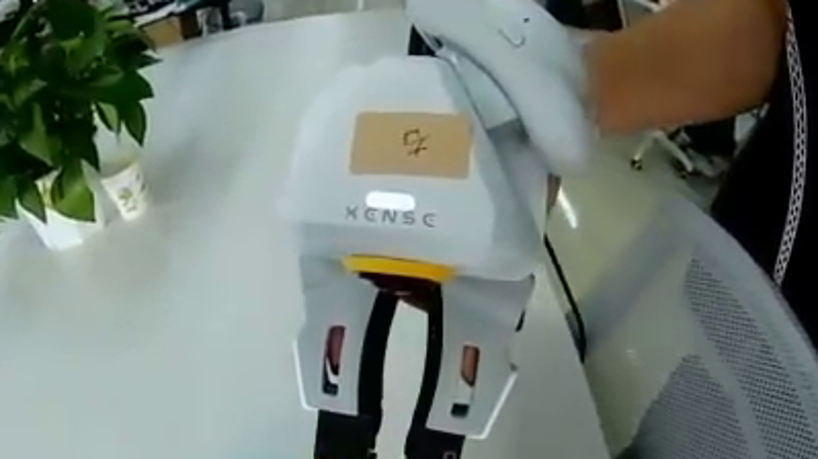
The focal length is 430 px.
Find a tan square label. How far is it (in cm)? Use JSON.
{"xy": [429, 146], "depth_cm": 8.9}
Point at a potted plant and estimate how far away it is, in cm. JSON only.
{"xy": [9, 148], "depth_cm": 35.6}
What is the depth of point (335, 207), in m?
0.092
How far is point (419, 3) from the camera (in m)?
0.092
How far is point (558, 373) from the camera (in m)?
0.346
